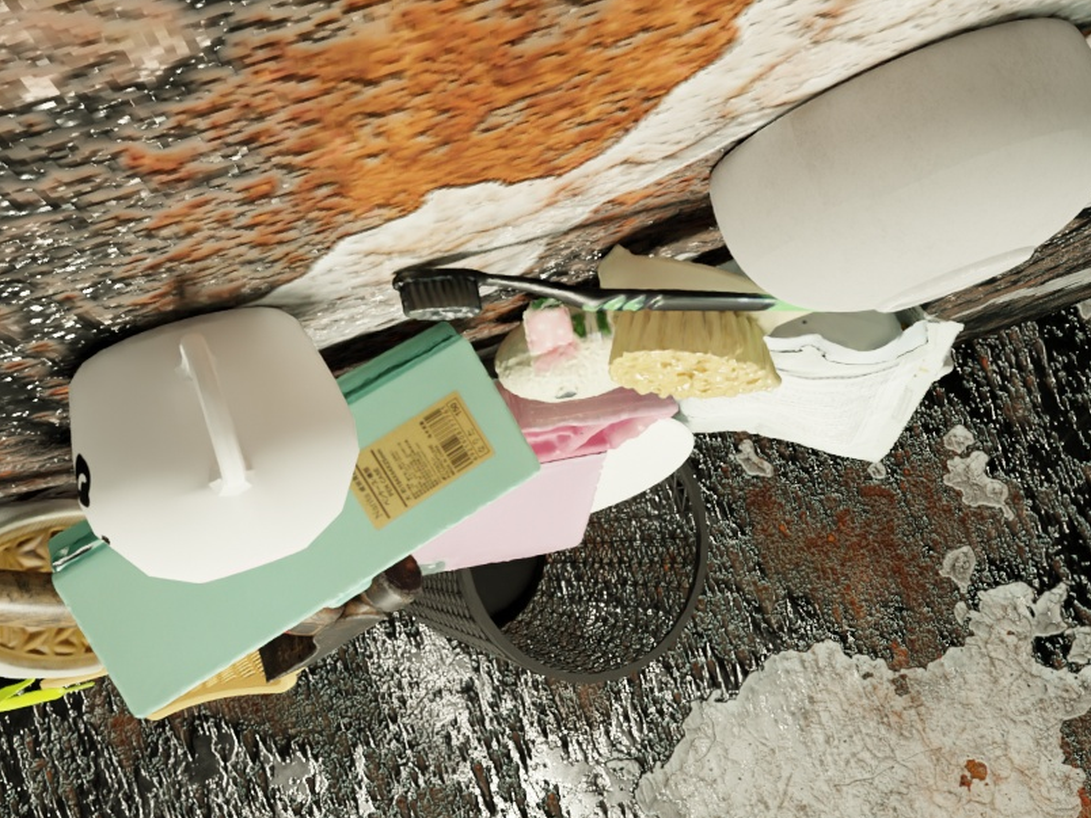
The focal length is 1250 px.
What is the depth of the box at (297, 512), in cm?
49.5
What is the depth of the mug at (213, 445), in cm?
39.3
